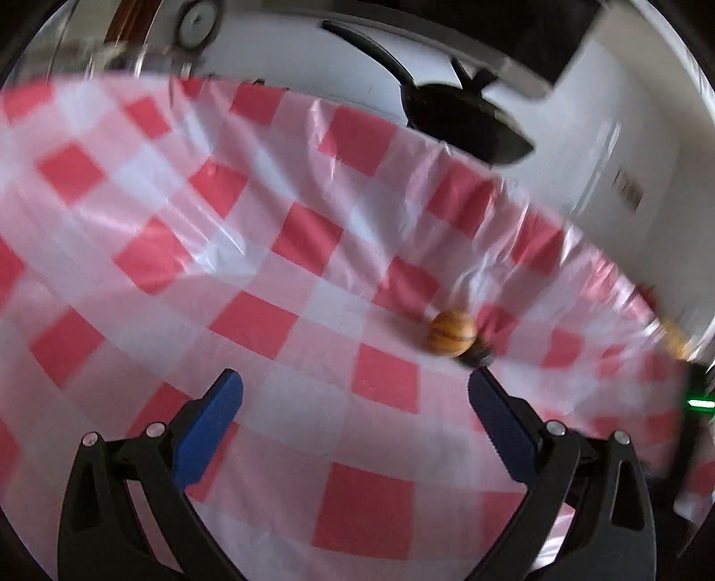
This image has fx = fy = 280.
Q: Depth estimate for the cloth near <268, 268>, please. (in centimetres)
A: I'd say 25.3 cm.
Q: Depth order question: does the black pan near <465, 119> come after the point at <472, 253> going away from the camera?
A: Yep
Q: Estimate how far the dark fruit near <479, 355> lies from the cloth near <268, 268> in the physical scene. (in centimetres)
A: Looks like 22.5 cm.
Q: How far does the point at <524, 203> sit from the orange fruit near <452, 333> (centimetres)?
A: 13.8 cm or so.
Q: What's the spatial distance between the black pan near <465, 119> and the point at <558, 271> (centimetres)?
A: roughly 29.5 cm
